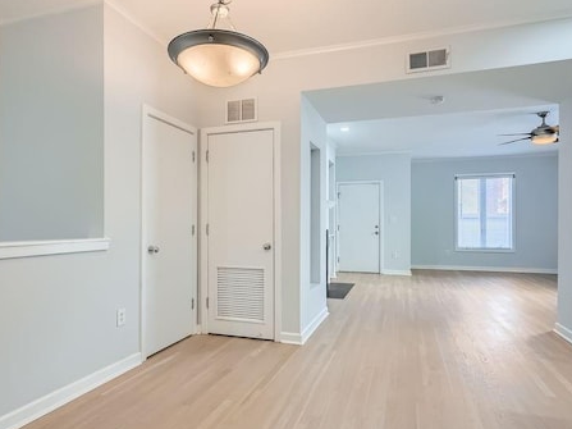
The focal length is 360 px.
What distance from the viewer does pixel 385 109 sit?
402 cm

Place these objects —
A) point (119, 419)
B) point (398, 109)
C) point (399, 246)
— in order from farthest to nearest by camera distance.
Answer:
point (399, 246), point (398, 109), point (119, 419)

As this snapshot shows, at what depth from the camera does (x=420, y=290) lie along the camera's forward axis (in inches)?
243

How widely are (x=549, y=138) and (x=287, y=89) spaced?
4.12 m

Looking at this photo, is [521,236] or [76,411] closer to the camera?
[76,411]

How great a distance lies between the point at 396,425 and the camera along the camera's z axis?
6.58 feet

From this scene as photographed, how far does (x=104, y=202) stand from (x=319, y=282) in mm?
2514

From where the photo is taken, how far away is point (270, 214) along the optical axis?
3495 mm

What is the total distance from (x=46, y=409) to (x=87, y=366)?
338 mm

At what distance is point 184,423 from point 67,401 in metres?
0.84

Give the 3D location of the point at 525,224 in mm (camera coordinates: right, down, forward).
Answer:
(5326, 237, 8221)

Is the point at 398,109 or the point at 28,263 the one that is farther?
the point at 398,109

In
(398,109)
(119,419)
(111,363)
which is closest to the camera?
(119,419)

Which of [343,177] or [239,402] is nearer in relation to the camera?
[239,402]

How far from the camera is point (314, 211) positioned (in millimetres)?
4127

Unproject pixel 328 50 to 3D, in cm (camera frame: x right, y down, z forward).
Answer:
(38, -148, 336)

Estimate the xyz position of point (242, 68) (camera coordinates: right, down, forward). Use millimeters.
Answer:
(-228, -759, 1921)

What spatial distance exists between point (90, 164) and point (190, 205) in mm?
1112

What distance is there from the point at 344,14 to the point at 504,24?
4.20ft

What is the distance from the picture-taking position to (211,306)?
12.1 feet

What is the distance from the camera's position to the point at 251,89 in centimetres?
360

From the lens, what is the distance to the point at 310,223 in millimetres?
4067

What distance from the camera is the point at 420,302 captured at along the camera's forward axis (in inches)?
205
